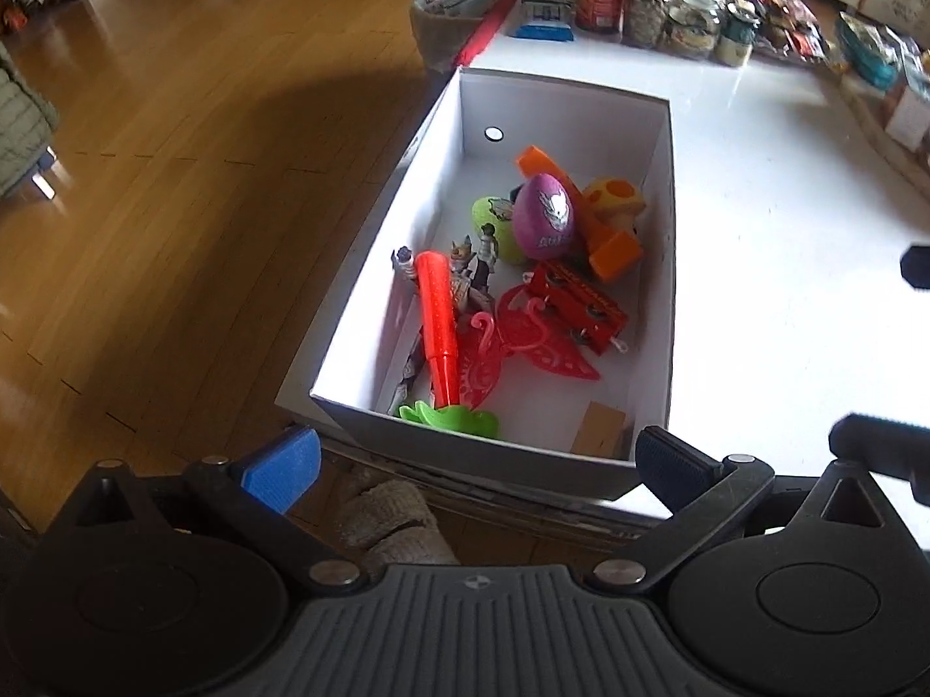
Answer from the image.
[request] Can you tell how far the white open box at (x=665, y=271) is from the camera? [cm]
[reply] around 31.9 centimetres
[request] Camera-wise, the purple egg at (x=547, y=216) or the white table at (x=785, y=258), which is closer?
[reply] the purple egg
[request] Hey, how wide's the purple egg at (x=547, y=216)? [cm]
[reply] around 4.8 centimetres
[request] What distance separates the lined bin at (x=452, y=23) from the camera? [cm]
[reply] around 77.6 centimetres
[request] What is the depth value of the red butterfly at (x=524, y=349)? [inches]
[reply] around 14.6 inches
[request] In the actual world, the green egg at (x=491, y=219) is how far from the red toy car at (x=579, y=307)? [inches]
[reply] around 4.1 inches
